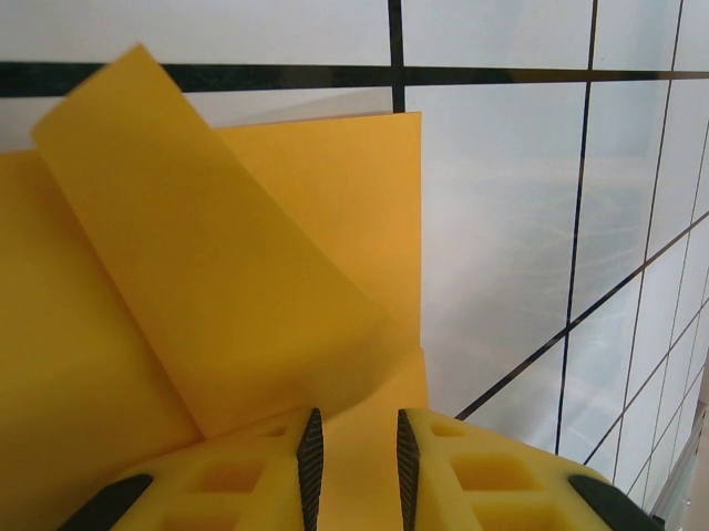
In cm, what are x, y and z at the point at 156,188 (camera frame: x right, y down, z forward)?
(-2.8, -1.1, 6.1)

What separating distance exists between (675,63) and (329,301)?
23.5 centimetres

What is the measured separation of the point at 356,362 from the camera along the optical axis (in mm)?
95

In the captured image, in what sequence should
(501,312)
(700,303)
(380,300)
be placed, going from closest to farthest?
(380,300) < (501,312) < (700,303)

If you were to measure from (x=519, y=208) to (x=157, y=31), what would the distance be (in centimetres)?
11.2

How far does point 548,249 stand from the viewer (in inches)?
6.23

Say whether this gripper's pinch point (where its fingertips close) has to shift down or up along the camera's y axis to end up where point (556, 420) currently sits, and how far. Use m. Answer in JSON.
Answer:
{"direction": "down", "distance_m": 0.036}

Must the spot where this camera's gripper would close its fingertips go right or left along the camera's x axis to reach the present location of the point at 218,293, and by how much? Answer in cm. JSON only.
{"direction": "left", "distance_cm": 2.3}

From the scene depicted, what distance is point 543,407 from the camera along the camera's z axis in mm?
185

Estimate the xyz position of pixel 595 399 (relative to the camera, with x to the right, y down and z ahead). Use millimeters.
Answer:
(130, 71, 233)

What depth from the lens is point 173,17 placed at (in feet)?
0.202

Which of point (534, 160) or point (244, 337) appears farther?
point (534, 160)

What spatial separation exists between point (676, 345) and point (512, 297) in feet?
0.995

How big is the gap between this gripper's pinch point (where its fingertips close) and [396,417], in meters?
0.019

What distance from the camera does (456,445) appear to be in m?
0.072

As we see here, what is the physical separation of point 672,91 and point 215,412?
0.265 metres

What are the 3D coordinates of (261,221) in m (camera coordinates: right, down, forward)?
(-0.015, -0.008, 0.073)

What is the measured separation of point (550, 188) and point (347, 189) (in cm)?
9.5

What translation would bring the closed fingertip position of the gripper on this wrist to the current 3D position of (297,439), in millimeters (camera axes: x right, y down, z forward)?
(-11, -5, -19)

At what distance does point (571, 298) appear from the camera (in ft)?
0.597

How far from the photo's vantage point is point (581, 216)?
172 mm

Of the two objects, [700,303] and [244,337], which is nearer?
[244,337]

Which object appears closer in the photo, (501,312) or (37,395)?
(37,395)

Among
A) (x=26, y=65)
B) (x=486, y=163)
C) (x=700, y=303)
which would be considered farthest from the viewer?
(x=700, y=303)

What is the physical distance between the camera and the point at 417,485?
73 millimetres

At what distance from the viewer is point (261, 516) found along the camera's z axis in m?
0.054

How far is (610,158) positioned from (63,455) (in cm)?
20.5
